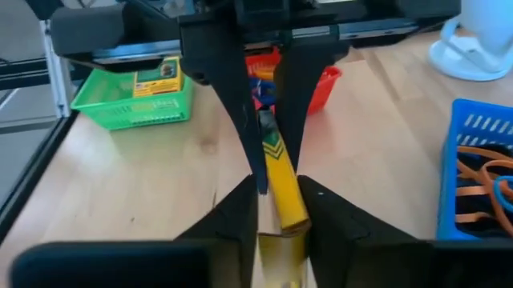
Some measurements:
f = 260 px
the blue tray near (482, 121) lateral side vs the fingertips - Right.
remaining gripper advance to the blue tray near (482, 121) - 154 mm.
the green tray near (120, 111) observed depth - 344 mm.
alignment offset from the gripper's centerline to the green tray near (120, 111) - 190 mm to the left, 27 mm down.
